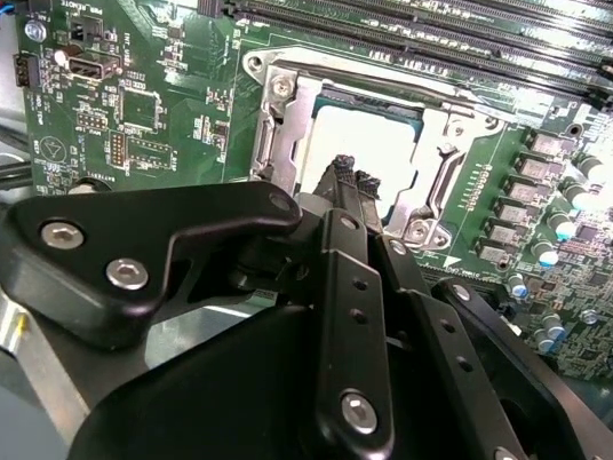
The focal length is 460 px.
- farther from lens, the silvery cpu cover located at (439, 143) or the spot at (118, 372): silvery cpu cover located at (439, 143)
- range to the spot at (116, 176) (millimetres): 207
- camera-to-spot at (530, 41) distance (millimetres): 157
